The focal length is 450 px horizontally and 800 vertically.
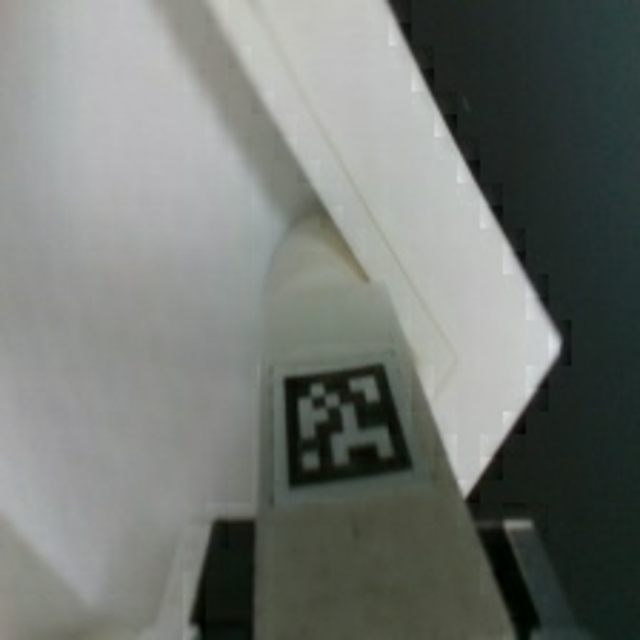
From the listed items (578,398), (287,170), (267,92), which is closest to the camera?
(267,92)

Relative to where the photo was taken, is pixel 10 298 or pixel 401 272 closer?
pixel 401 272

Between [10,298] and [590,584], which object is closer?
[10,298]

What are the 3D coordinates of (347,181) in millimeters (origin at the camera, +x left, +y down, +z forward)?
(-5, -18, 106)

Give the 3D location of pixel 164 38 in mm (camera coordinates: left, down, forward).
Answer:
(43, -42, 123)

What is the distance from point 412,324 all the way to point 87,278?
0.317 ft

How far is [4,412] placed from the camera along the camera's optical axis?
5.71 inches

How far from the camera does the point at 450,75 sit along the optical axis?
5.11 inches

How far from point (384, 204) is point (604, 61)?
2.97 inches

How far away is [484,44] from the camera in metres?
0.13

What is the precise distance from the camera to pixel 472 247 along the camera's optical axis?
0.363ft

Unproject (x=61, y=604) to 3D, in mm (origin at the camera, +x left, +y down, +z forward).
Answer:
(94, 58, 162)

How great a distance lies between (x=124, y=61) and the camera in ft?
0.41

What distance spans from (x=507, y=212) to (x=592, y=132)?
0.090ft

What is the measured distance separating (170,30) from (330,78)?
0.05m

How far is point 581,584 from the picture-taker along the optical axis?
174 millimetres

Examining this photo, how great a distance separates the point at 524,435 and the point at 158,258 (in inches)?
4.95

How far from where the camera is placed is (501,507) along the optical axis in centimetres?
16.4

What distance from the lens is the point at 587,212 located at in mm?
141

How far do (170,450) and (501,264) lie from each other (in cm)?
10.7

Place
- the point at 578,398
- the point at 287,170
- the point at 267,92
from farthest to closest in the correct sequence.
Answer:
1. the point at 578,398
2. the point at 287,170
3. the point at 267,92

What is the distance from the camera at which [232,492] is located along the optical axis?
0.15 meters

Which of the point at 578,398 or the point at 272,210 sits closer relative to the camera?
the point at 272,210
